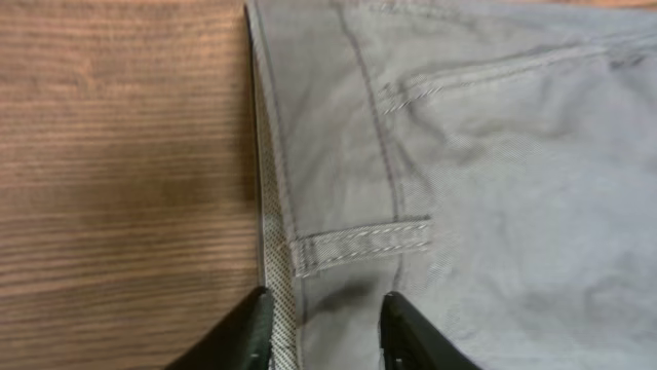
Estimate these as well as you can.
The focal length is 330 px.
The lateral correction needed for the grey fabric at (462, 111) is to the right.
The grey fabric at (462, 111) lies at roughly 0.172 m from the camera.
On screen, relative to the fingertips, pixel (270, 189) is higher.
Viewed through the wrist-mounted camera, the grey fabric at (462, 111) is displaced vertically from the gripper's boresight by 0.031 m up.
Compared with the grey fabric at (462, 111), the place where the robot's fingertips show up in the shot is lower.
